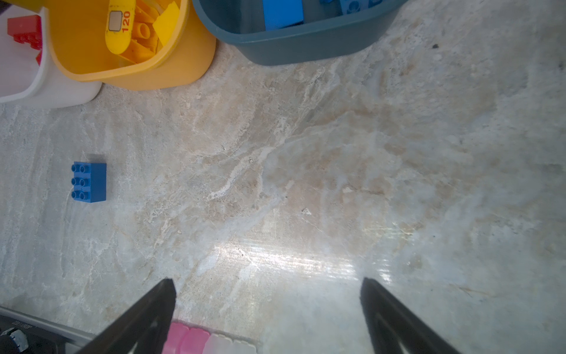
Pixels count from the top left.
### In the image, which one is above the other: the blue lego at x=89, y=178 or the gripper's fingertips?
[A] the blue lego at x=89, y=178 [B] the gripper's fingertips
A

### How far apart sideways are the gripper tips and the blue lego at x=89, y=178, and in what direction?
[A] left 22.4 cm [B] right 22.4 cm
A

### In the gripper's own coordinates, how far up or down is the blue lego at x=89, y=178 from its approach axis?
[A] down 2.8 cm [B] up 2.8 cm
A

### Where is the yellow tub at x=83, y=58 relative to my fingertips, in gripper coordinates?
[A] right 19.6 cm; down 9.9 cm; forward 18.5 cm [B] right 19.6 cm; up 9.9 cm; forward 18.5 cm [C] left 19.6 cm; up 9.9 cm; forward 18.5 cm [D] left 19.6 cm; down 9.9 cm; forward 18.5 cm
C

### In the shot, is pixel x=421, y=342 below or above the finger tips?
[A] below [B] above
A

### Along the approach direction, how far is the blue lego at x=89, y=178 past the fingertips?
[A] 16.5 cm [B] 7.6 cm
A

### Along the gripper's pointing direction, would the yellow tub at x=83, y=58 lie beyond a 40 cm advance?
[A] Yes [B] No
B

